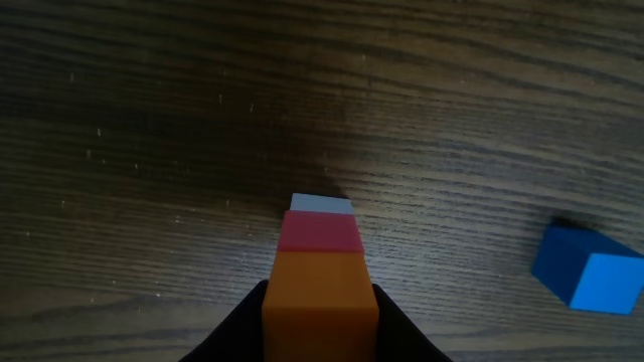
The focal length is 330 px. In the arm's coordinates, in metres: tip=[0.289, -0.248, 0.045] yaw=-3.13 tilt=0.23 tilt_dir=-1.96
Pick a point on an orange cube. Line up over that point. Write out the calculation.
Orange cube: at (320, 287)
Where the gripper would land: (315, 302)
Gap right in the image ≈ 0.001 m
Gap up in the image ≈ 0.013 m
Image right, in the arm's axes = (cos(yaw), sin(yaw)) = (cos(-3.13), sin(-3.13)) = (-1.000, -0.012)
Image up, in the arm's axes = (-sin(yaw), cos(yaw)) = (0.012, -1.000)
Move = gap right × image right + gap up × image up = 0.001 × (-1.000, -0.012) + 0.013 × (0.012, -1.000) = (-0.001, -0.013) m
Goal = tip + move = (0.289, -0.248) + (-0.001, -0.013) = (0.288, -0.261) m
Distance to move = √((-0.001)² + (-0.013)²) = 0.013 m
Lined up before moving (within 0.02 m)? 0.013 < 0.02, so yes
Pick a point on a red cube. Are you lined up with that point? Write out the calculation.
Red cube: at (320, 232)
Where the gripper would land: (315, 302)
Gap right in the image ≈ 0.002 m
Gap up in the image ≈ 0.016 m
Image right, in the arm's axes = (cos(yaw), sin(yaw)) = (cos(-3.13), sin(-3.13)) = (-1.000, -0.012)
Image up, in the arm's axes = (-sin(yaw), cos(yaw)) = (0.012, -1.000)
Move = gap right × image right + gap up × image up = 0.002 × (-1.000, -0.012) + 0.016 × (0.012, -1.000) = (-0.002, -0.016) m
Goal = tip + move = (0.289, -0.248) + (-0.002, -0.016) = (0.287, -0.264) m
Distance to move = √((-0.002)² + (-0.016)²) = 0.016 m
Lined up (within 0.02 m)? 0.016 < 0.02, so yes
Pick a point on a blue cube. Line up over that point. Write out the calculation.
Blue cube: at (589, 267)
Where the gripper would land: (315, 302)
Gap right in the image ≈ 0.109 m
Gap up in the image ≈ -0.007 m (measured in the arm's xy plane; from this camera angle, the point appears above the landing spot)
Image right, in the arm's axes = (cos(yaw), sin(yaw)) = (cos(-3.13), sin(-3.13)) = (-1.000, -0.012)
Image up, in the arm's axes = (-sin(yaw), cos(yaw)) = (0.012, -1.000)
Move = gap right × image right + gap up × image up = 0.109 × (-1.000, -0.012) + (-0.007) × (0.012, -1.000) = (-0.109, 0.006) m
Goal = tip + move = (0.289, -0.248) + (-0.109, 0.006) = (0.180, -0.242) m
Distance to move = √((-0.109)² + 0.006²) = 0.109 m
Lined up before moving (within 0.02 m)? 0.109 ≥ 0.02, so no
